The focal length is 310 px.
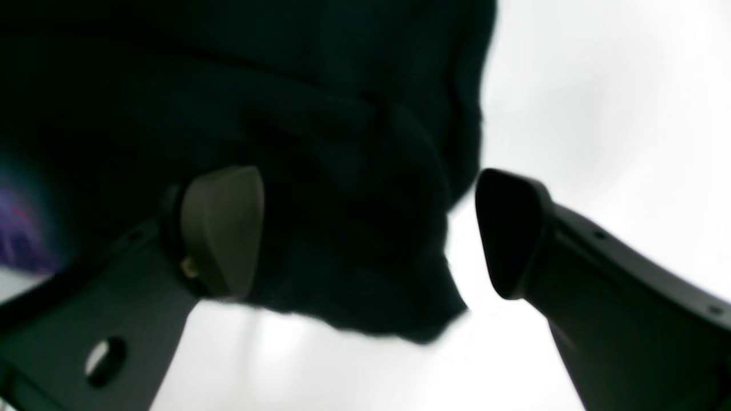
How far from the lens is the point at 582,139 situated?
0.203 metres

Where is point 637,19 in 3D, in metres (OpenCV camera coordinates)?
(0.173, -0.120, 0.197)

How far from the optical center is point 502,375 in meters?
0.213

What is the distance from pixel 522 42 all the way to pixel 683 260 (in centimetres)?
18.8

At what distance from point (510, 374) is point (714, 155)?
20.1cm

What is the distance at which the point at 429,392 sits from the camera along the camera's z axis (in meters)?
0.210

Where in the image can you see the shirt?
(343, 170)

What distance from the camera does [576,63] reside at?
0.197m

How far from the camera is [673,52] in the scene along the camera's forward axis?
0.646 feet

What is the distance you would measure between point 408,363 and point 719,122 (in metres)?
0.260

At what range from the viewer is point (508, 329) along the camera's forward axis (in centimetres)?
20.9

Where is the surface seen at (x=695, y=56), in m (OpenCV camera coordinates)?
(0.213, -0.096, 0.197)

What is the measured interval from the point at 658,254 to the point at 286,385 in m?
0.269

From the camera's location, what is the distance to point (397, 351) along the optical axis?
0.207 metres

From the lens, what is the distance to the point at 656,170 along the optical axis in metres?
0.205
